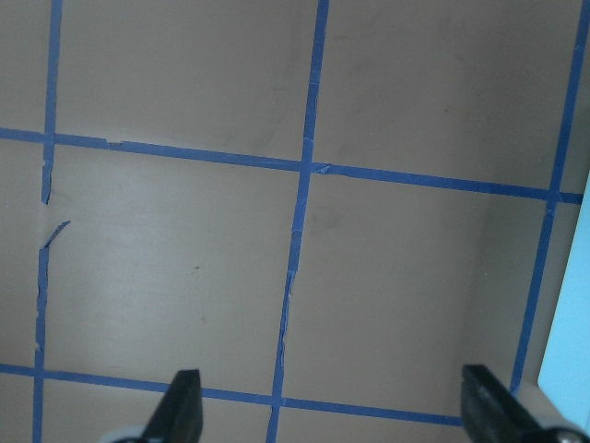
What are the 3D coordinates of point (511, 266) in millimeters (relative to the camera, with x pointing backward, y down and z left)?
(-420, 44, -210)

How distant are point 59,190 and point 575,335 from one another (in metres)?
0.502

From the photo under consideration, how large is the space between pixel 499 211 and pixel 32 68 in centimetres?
46.3

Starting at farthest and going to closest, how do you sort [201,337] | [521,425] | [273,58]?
[201,337] → [273,58] → [521,425]

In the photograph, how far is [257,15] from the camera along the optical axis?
392 mm

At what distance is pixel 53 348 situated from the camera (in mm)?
439

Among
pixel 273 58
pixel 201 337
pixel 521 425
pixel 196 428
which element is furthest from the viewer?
pixel 201 337

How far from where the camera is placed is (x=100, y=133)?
40.9 centimetres

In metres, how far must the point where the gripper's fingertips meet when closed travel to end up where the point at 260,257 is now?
0.268

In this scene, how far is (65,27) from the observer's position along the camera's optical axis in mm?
396

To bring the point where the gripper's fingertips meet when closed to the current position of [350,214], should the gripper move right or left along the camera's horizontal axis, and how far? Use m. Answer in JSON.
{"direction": "right", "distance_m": 0.040}

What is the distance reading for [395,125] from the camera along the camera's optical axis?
1.322ft

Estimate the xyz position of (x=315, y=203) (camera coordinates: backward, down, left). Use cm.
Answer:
(-41.5, -1.7, -1.8)

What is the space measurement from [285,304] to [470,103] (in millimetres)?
260

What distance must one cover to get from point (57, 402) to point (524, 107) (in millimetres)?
552

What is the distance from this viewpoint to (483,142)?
40.4cm

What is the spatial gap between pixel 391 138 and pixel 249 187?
143 mm

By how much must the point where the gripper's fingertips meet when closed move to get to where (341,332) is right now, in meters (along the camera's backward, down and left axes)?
(-0.272, 0.054, -0.033)

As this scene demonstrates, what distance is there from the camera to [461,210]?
1.355 ft

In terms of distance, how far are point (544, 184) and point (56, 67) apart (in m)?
0.474

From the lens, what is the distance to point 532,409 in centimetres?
44.0

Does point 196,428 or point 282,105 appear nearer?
point 196,428

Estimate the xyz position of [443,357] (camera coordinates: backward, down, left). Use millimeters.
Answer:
(-434, 138, -149)

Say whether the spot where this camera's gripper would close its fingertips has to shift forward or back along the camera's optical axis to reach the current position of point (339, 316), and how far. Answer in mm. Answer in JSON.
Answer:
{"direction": "forward", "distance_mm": 270}

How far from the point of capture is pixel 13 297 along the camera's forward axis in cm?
43.3

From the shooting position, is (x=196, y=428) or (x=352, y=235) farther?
(x=352, y=235)

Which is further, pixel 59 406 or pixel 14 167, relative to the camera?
pixel 59 406
